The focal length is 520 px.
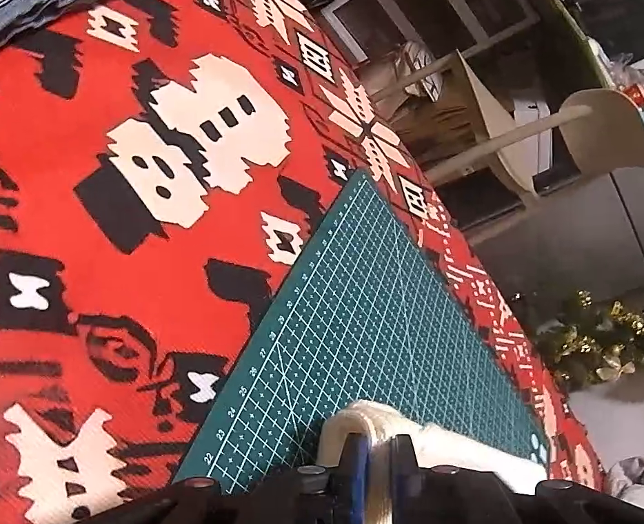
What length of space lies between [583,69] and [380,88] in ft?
2.193

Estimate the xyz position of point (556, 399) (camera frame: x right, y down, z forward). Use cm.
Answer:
(24.5, 14.1, 48.5)

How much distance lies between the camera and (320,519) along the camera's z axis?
3.78 inches

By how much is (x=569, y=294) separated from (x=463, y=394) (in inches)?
62.60

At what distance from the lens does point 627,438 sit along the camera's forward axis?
130.8cm

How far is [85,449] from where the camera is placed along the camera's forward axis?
126 millimetres

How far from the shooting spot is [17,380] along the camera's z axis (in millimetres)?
119

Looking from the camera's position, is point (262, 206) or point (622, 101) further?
point (622, 101)

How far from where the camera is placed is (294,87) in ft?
1.001

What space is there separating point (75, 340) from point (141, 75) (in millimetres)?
121

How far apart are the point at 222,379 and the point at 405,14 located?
72.75 inches

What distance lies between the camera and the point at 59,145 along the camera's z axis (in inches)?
6.25

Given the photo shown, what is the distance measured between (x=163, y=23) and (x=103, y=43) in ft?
0.151

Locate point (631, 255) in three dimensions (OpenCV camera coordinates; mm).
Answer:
(1078, -49, 1568)

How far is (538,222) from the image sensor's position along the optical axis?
163.8cm

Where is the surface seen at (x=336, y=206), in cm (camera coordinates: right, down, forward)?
(0.8, -3.1, 28.3)

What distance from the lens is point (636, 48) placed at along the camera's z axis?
1.621 metres

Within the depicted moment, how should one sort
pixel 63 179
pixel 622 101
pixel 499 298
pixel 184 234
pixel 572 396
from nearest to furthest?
pixel 63 179 < pixel 184 234 < pixel 499 298 < pixel 622 101 < pixel 572 396

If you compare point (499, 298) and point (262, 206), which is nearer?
point (262, 206)

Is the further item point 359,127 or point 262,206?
point 359,127

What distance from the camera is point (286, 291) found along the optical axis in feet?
0.726

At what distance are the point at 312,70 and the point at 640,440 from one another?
4.920 feet

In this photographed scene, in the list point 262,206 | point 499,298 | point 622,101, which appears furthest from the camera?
point 622,101
